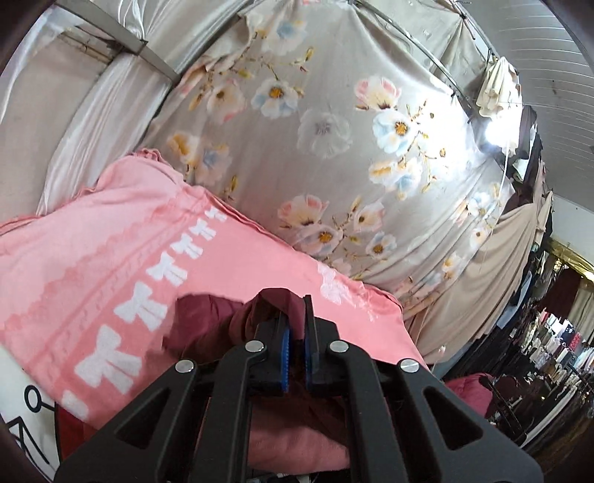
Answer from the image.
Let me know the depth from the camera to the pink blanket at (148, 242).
It's roughly 528 mm from the lens.
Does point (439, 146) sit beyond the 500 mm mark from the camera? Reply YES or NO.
YES
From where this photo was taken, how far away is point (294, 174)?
Around 877 mm.
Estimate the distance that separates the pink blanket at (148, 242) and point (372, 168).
I get 869 mm.
